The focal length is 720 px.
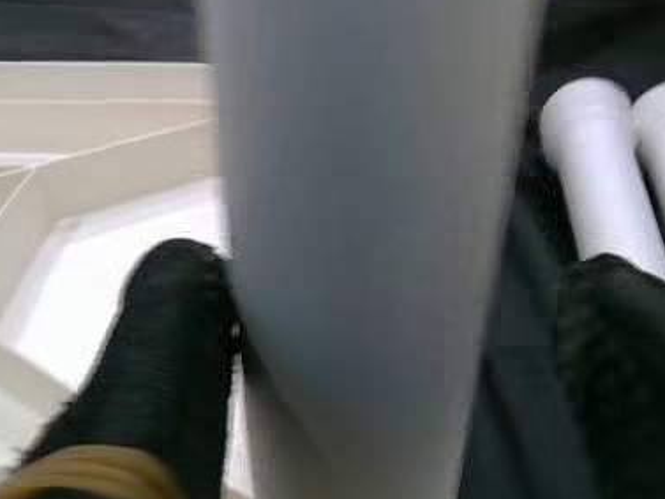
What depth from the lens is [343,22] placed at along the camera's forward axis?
0.213 feet

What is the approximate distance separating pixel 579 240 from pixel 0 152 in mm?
309

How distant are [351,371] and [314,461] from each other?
1.6 cm

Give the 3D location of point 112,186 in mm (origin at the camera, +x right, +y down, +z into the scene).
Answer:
(-110, -32, 360)

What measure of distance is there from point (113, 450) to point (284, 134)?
0.034 m

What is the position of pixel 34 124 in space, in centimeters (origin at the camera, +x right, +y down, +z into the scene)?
(-16.7, -7.0, 40.0)

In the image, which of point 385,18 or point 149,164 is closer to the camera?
point 385,18

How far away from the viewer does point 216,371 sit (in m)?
0.077

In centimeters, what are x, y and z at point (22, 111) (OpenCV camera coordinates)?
(-17.5, -7.8, 40.2)

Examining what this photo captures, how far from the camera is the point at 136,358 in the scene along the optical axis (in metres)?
0.069

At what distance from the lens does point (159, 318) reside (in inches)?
2.97

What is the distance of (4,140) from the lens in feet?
1.302

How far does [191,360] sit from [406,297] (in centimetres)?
2.5

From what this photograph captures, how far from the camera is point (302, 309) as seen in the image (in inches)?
3.18

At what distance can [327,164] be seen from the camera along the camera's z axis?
0.235 ft

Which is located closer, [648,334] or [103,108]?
[648,334]

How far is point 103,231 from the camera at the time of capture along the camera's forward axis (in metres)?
0.345

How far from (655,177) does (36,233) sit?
296 millimetres

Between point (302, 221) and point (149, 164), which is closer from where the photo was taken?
point (302, 221)

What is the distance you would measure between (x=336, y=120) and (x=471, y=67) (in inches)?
0.55

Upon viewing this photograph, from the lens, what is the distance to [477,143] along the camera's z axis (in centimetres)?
7.4
